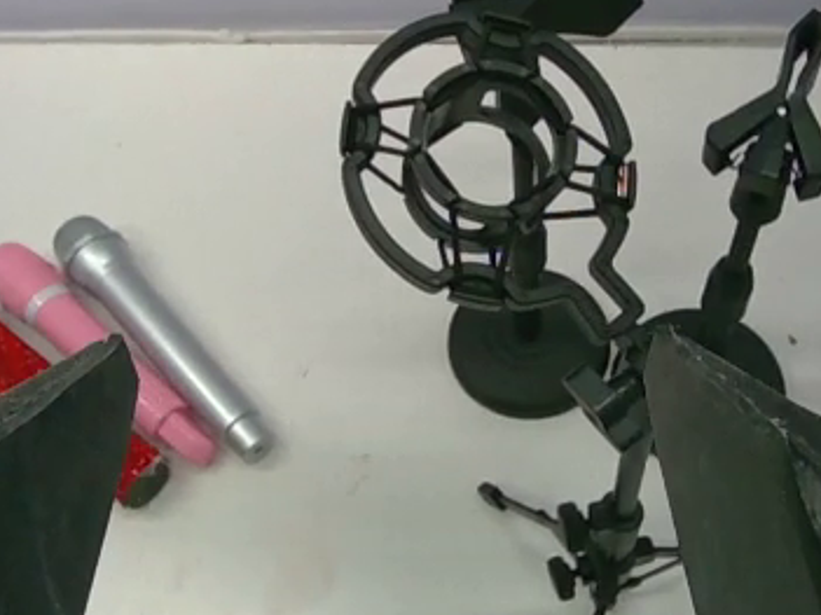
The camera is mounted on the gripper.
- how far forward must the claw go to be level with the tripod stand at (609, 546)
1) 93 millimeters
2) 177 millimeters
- 1
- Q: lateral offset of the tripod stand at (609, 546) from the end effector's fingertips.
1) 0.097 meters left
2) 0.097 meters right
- 2
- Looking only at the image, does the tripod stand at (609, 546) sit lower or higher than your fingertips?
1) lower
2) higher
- 1
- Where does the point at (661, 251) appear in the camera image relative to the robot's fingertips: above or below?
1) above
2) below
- 1
